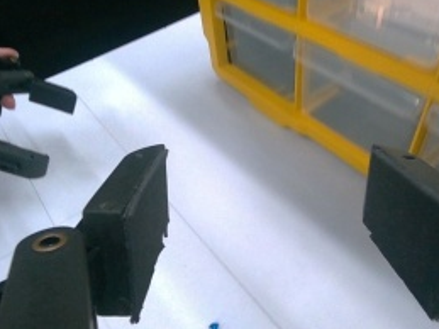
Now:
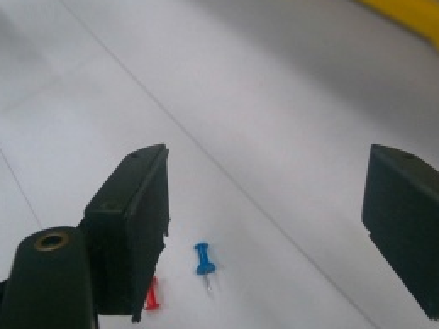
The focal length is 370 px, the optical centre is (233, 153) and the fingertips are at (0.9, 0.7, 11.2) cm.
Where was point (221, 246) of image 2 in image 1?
[227, 325]
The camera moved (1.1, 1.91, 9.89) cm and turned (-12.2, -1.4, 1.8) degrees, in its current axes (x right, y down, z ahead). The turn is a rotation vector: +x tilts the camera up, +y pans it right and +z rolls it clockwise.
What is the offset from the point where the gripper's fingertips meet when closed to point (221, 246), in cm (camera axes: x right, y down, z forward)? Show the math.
In image 1: (227, 325)
Lens distortion: small
With the camera's turn undone = (227, 325) rotated by (12.2, 1.4, -1.8) degrees = (240, 237)
Disparity in x = 240 - 221 = 19 px
Pixels from centre = 240 - 233 = 7 px
Depth = (focal length * move right - pixels from centre * move ahead) / disparity = (370 * 1.1 - 7 * 9.89) / 19 = (407 - 69.23) / 19 = 337.77 / 19 = 17.8 cm
Right of the camera = (x - centre x) * depth / focal length = (221 - 233) * 17.8 / 370 = -0.6 cm
Down from the camera = (y - centre y) * depth / focal length = (246 - 153) * 17.8 / 370 = 4.5 cm
Offset = (right, down, depth) - fingertips = (-0.6, 4.5, 17.8) - (0.9, 0.7, 11.2) = (-1.5, 3.8, 6.6) cm
Would closing now pinch that exact spot? no
